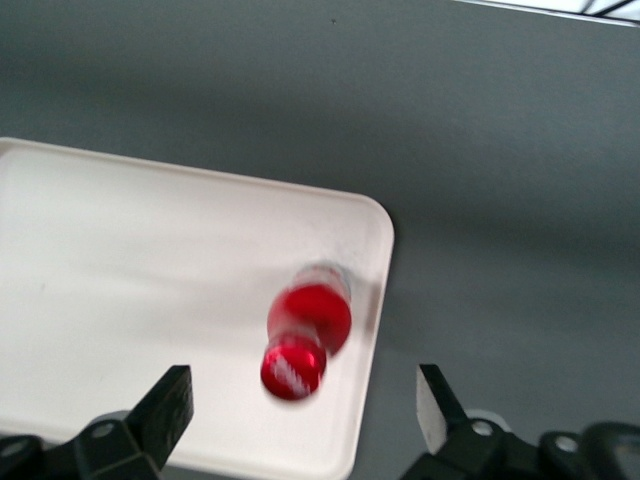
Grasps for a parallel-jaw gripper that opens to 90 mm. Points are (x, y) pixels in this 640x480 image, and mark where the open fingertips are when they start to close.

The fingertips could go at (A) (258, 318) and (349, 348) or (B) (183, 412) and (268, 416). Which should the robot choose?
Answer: A

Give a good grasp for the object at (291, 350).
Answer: [[253, 326], [350, 352]]

